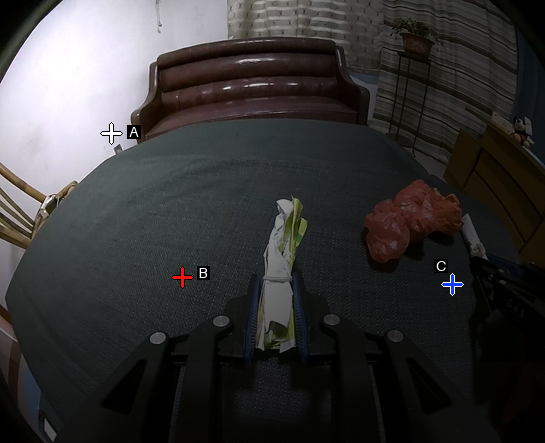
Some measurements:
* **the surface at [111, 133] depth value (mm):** 1163
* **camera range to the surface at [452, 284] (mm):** 124
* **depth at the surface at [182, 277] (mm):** 138
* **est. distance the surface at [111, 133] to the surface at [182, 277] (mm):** 1819
